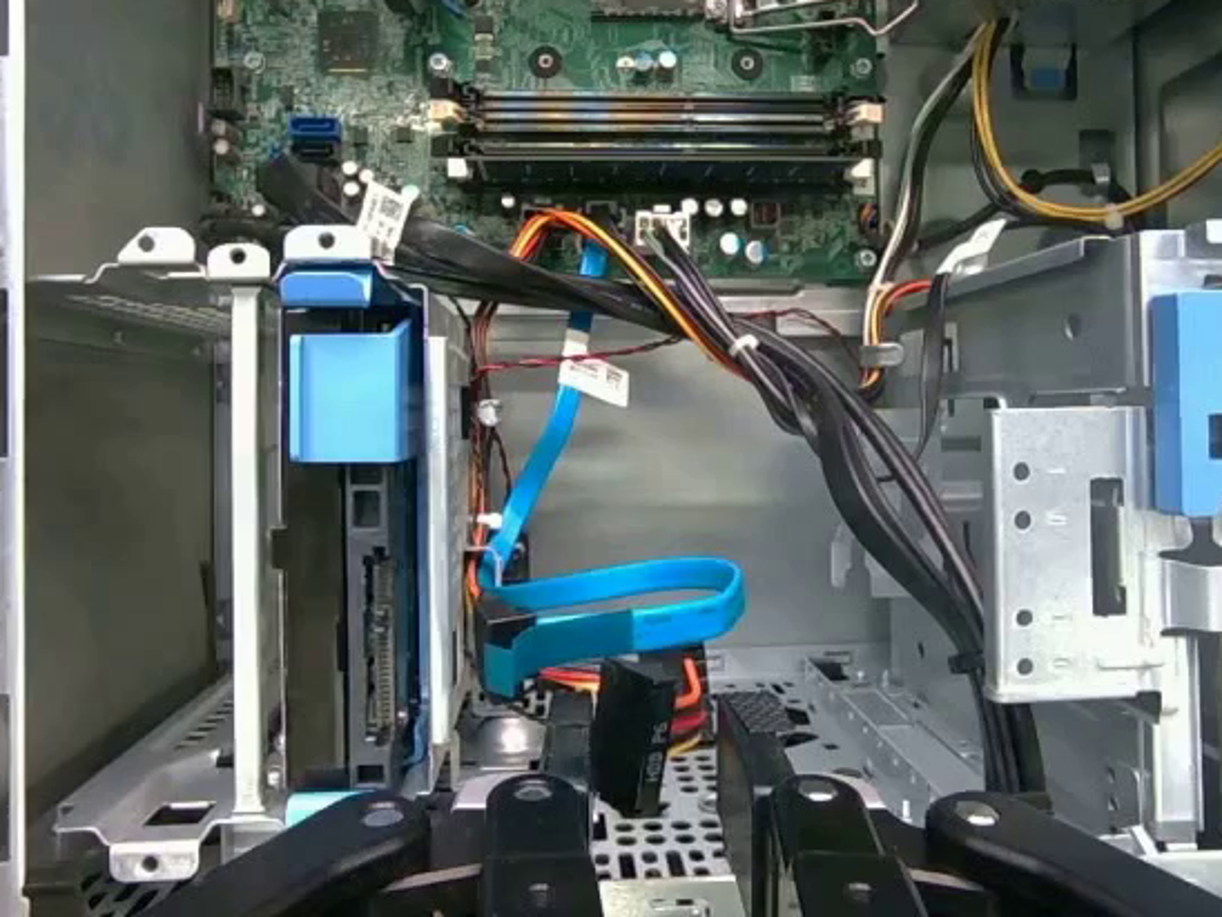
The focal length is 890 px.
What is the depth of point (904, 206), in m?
0.323
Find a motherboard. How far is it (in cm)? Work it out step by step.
Location: (502, 30)
Endpoints: (214, 46), (876, 64)
Size in pixels = √((876 − 214)² + (64 − 46)²) = 662 px
Real size ≈ 24.2 cm
Distance = focal length × real size ÷ size in pixels = 890 × 24.2 ÷ 662 = 32.5 cm
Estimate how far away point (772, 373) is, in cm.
26.8
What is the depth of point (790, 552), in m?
0.343
